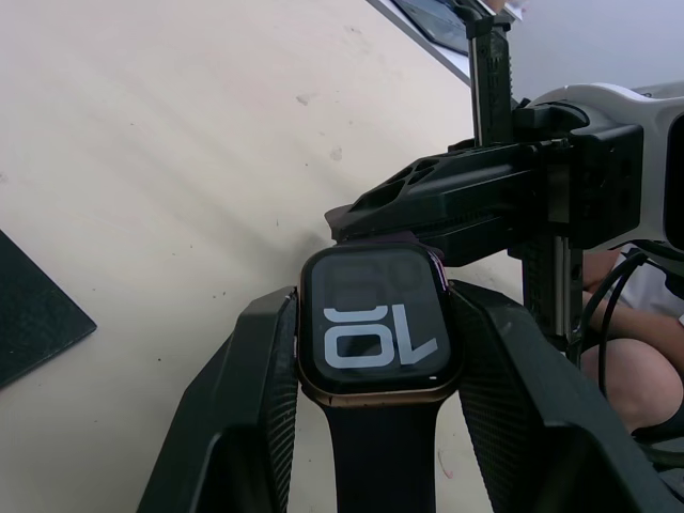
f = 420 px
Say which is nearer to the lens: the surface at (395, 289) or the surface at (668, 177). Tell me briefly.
the surface at (395, 289)
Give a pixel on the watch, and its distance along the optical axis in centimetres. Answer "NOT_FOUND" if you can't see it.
(372, 336), 9 centimeters
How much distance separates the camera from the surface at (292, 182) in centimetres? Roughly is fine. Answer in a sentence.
It's roughly 26 centimeters from the lens.
